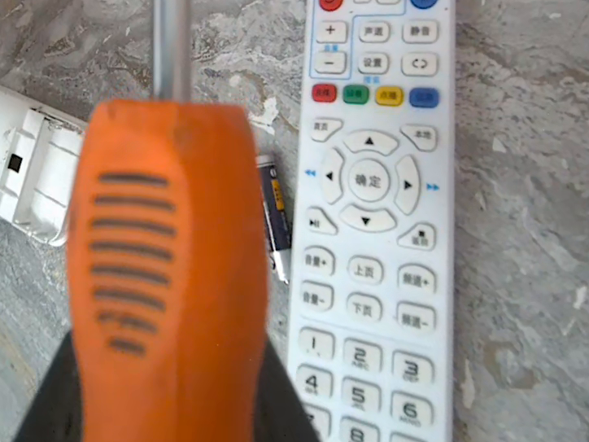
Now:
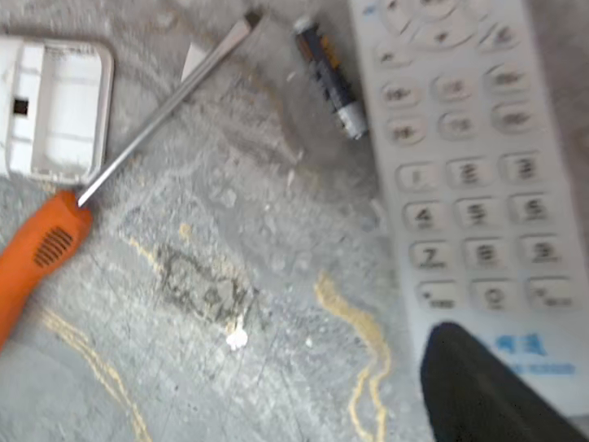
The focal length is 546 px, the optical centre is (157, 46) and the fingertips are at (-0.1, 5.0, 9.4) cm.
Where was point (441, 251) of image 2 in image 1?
[320, 419]
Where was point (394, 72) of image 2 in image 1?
[319, 238]
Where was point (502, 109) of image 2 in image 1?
[405, 306]
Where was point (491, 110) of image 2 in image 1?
[396, 303]
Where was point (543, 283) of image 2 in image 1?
out of view
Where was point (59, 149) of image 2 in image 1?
[41, 206]
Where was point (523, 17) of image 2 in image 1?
[446, 225]
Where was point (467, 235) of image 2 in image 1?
[346, 413]
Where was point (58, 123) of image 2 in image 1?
[45, 183]
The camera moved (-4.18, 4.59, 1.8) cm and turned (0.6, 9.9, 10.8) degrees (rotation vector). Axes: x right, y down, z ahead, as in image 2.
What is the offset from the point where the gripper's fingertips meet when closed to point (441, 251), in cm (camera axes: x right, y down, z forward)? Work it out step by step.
Same point in image 1: (320, 419)
Lens distortion: small
Without the rotation = (320, 419) rotated by (-0.6, -9.9, -10.8) degrees = (287, 383)
Parallax in x = 287 - 441 = -154 px
Pixels from centre = 287 - 157 = 130 px
Depth = (focal length * move right - pixels from centre * move ahead) / parallax = (546 * (-4.18) - 130 * 1.8) / (-154) = (-2282.28 - 234) / (-154) = -2516.28 / (-154) = 16.3 cm
Right of the camera: about 8.5 cm
Down from the camera: about 5.8 cm
Offset = (right, down, depth) - fingertips = (8.5, 5.8, 16.3) - (-0.1, 5.0, 9.4) = (8.6, 0.8, 6.9) cm
Is that point where the fingertips would close? no
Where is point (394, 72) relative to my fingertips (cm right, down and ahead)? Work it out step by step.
Same point in image 1: (319, 238)
Lens distortion: small
Without the rotation = (319, 238) rotated by (-0.6, -9.9, -10.8) degrees = (253, 213)
Parallax in x = 253 - 394 = -141 px
Pixels from centre = 253 - 157 = 96 px
Depth = (focal length * move right - pixels from centre * move ahead) / parallax = (546 * (-4.18) - 96 * 1.8) / (-141) = (-2282.28 - 172.8) / (-141) = -2455.08 / (-141) = 17.4 cm
Right of the camera = (x - centre x) * depth / focal length = (394 - 157) * 17.4 / 546 = 7.6 cm
Down from the camera = (y - centre y) * depth / focal length = (72 - 46) * 17.4 / 546 = 0.8 cm
Offset = (right, down, depth) - fingertips = (7.6, 0.8, 17.4) - (-0.1, 5.0, 9.4) = (7.7, -4.2, 8.0) cm
Is that point where the fingertips would close? no
